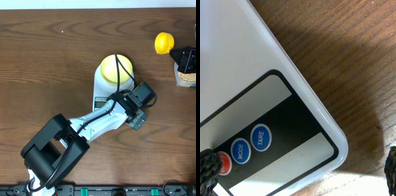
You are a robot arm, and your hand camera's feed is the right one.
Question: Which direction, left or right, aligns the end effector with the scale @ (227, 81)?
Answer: Left

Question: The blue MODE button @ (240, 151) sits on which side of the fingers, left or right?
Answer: Left

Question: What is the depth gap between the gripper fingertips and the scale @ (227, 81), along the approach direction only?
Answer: Around 0.8 cm

